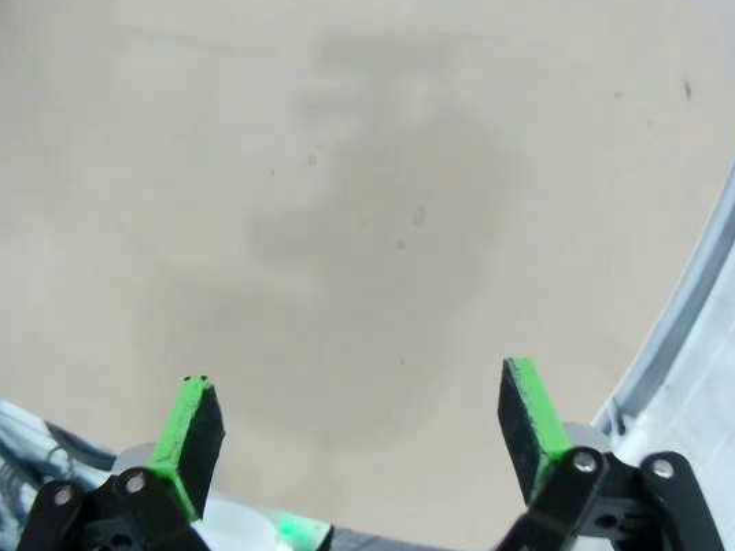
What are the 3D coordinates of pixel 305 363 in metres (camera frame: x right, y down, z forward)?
(-0.045, 0.065, 0.359)

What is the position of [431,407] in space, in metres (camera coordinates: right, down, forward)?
(0.051, 0.104, 0.382)

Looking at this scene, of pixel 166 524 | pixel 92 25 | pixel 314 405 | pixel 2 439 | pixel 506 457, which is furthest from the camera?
pixel 2 439

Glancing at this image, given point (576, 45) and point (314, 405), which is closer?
point (576, 45)

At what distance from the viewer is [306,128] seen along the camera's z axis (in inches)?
11.76

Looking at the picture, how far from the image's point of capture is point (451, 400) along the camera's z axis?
0.380 m

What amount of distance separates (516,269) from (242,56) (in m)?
0.233

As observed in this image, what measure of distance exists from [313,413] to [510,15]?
1.048ft

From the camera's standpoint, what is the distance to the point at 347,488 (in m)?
0.410

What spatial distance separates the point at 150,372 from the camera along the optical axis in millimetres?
353

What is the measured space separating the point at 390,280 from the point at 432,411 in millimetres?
120

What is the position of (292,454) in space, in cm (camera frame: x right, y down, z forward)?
(-6.1, 14.8, 39.0)

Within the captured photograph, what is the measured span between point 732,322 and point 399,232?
1286mm

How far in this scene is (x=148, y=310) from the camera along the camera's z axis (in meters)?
0.335

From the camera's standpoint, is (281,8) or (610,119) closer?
(281,8)

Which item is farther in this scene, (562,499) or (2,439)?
(2,439)

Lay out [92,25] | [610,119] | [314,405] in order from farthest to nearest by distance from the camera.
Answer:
[314,405] → [610,119] → [92,25]

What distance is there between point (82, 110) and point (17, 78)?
6.3 centimetres

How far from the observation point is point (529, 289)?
1.146ft

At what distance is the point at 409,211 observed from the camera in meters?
0.323

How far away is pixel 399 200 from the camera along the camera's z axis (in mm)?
319

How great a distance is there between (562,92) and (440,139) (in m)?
0.092

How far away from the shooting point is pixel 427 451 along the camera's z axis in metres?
0.399
